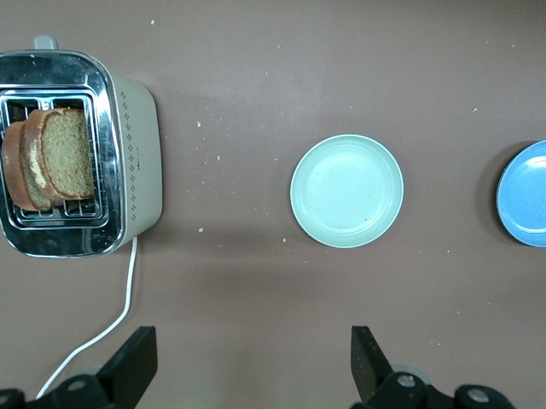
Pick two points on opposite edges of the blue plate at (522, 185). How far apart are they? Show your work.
Physical size ~ 16.1 cm
Edge pixels: (521, 152), (521, 240)
Size in the image = 240 - 152 = 88 px
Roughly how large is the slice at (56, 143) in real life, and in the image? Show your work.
Physical size ~ 10.0 cm
Edge pixels: (52, 109), (64, 199)
Size in the image = sqrt((64 - 52)**2 + (199 - 109)**2) = 91 px
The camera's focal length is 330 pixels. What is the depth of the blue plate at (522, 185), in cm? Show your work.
Depth = focal length * physical size / size in the image = 330 * 16.1 / 88 = 60.4 cm
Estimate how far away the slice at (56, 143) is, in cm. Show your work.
Depth = focal length * physical size / size in the image = 330 * 10.0 / 91 = 36.3 cm
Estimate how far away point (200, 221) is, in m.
0.588
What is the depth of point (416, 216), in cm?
60.5
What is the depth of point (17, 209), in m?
0.394
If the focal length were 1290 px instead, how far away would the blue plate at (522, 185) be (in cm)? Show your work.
Depth = focal length * physical size / size in the image = 1290 * 16.1 / 88 = 236.0 cm
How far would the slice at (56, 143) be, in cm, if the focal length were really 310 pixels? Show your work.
Depth = focal length * physical size / size in the image = 310 * 10.0 / 91 = 34.1 cm
